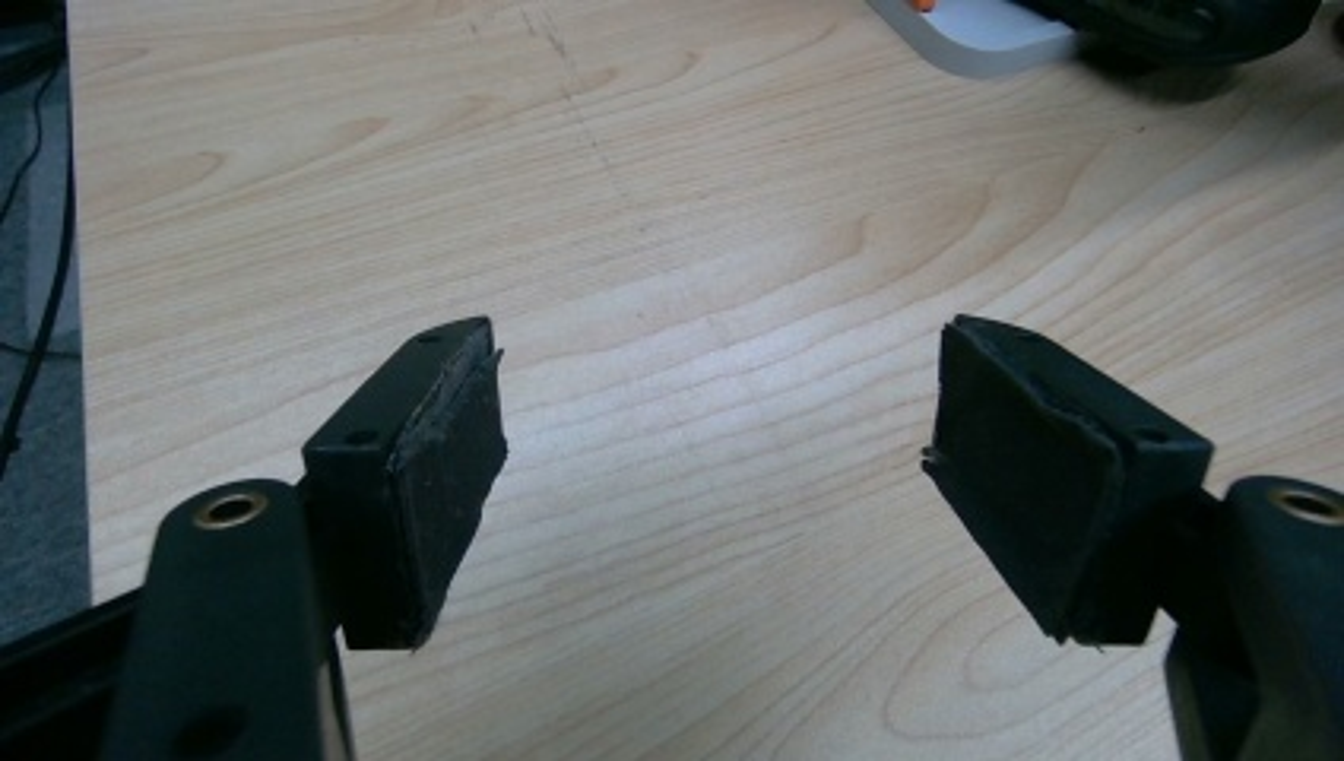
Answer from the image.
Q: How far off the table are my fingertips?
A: 7.0 cm.
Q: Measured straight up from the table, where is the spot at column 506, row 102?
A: 0.0 cm.
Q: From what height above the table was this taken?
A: 16.0 cm.
